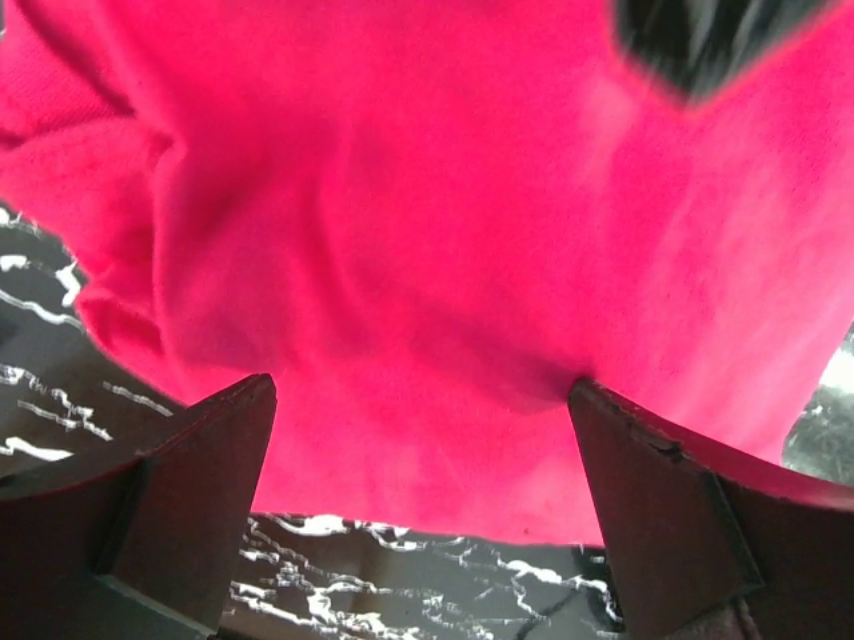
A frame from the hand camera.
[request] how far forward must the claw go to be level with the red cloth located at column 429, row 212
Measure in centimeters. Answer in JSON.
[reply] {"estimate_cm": 1.9}
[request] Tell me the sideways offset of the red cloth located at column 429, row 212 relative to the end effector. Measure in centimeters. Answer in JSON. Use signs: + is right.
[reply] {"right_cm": 0.2}
